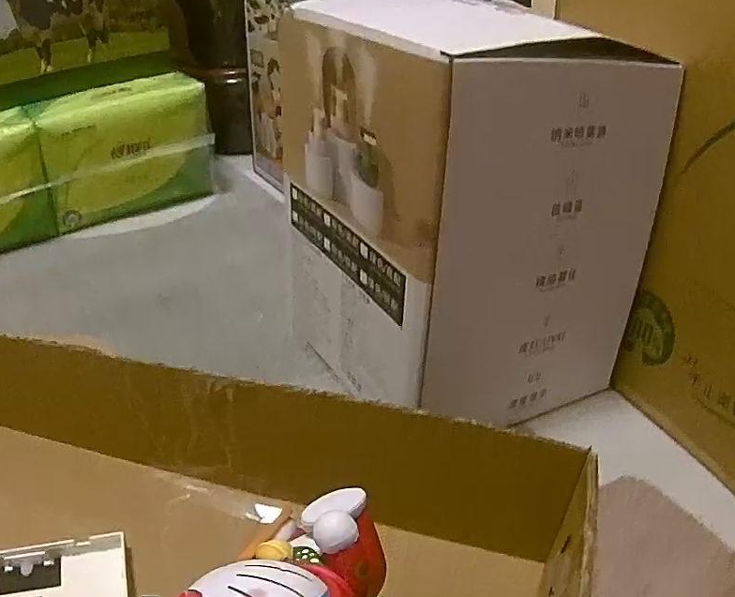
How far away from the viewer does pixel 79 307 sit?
0.415 metres

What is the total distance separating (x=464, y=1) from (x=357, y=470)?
213 millimetres

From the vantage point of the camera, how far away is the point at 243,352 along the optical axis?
38.0cm

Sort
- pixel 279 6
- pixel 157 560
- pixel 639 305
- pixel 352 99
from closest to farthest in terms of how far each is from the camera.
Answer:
pixel 157 560 < pixel 352 99 < pixel 639 305 < pixel 279 6

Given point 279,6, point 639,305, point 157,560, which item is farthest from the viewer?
point 279,6

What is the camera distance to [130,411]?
0.921 feet

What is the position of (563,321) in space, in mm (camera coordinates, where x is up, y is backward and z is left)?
(-8, -318, -91)

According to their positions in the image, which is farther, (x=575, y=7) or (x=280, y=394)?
(x=575, y=7)

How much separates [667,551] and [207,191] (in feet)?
1.405

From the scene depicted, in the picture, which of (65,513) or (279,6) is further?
(279,6)

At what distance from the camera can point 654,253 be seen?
1.071 feet

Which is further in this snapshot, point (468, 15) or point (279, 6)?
point (279, 6)

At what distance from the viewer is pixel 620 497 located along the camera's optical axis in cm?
30.1

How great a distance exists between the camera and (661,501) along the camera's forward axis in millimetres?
301

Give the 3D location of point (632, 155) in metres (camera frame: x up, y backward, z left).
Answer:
(0.066, -0.287, -0.115)

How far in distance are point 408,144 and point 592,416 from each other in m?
0.184

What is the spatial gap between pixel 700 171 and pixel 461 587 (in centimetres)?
20.9

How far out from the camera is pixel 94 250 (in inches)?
18.89

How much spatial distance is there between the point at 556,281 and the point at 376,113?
106 millimetres

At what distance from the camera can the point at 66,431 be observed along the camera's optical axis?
11.79 inches

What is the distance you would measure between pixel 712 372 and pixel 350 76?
21.1 cm

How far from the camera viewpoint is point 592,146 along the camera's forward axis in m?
0.273

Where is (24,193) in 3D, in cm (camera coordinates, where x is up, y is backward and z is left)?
(8.5, -45.9, 24.0)
